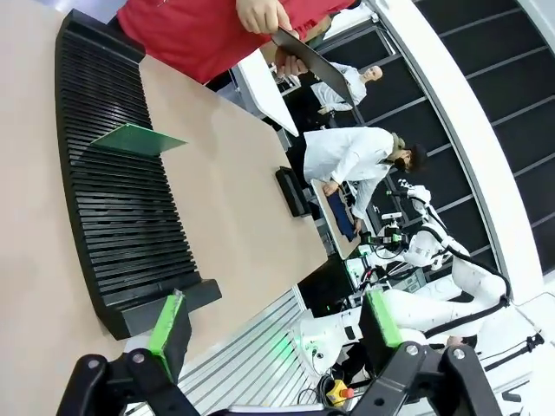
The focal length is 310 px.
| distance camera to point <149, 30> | 63.3 cm |
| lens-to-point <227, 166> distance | 74.0 cm |
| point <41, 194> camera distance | 26.1 cm |
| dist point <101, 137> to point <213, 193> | 31.0 cm |
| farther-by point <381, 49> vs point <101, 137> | 432.6 cm |
